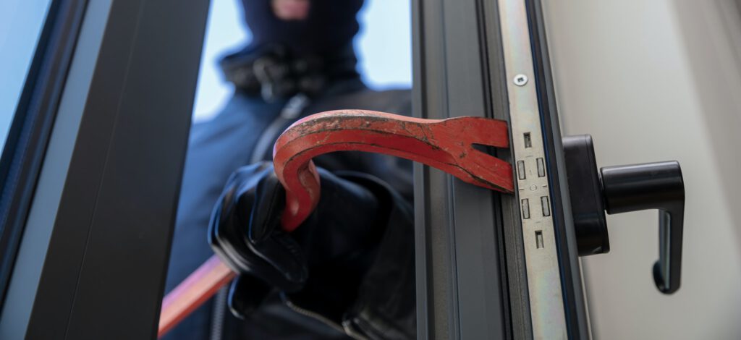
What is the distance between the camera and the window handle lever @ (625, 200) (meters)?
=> Around 0.472 meters.
